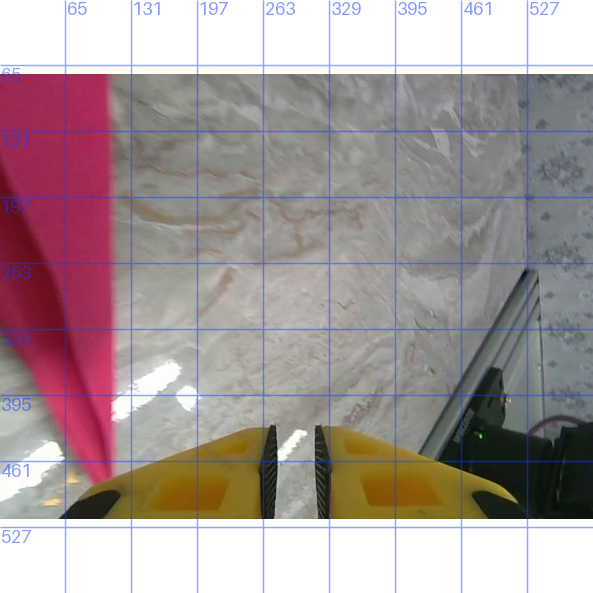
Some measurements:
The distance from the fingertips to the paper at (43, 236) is 9 centimeters.
